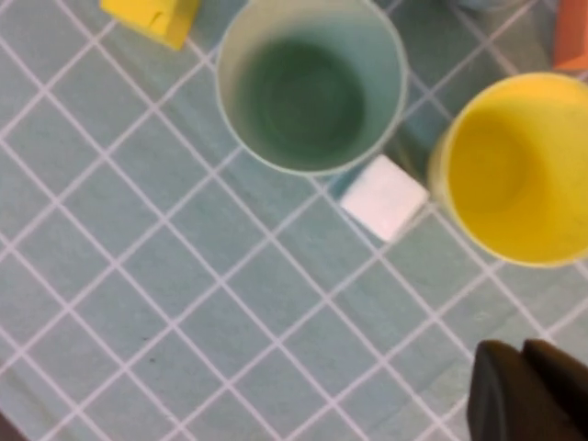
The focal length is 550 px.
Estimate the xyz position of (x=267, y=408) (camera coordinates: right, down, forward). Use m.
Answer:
(-0.012, 0.114, 0.354)

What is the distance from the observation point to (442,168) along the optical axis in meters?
0.243

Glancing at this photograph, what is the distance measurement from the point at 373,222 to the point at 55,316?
0.680 feet

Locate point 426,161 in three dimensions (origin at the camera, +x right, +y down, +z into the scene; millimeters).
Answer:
(82, -40, 328)

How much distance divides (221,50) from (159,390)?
21.9 cm

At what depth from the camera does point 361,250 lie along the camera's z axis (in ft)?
1.109

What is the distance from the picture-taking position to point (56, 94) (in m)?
0.334

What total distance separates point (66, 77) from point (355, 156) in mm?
189

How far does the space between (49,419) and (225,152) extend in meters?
0.206

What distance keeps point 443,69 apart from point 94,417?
0.304 meters

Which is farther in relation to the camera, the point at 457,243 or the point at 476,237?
the point at 457,243

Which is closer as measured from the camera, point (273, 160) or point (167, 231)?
point (273, 160)

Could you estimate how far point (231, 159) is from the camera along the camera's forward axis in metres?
0.334

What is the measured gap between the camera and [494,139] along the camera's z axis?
1.046 feet

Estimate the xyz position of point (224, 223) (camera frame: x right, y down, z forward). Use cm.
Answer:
(-3.8, -0.3, 34.0)

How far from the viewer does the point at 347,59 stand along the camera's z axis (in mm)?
293

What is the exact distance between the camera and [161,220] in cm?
34.2

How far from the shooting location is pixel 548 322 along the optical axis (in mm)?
342

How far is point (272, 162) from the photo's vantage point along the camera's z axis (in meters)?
0.254

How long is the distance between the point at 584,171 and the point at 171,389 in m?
0.265

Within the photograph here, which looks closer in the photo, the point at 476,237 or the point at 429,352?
the point at 476,237
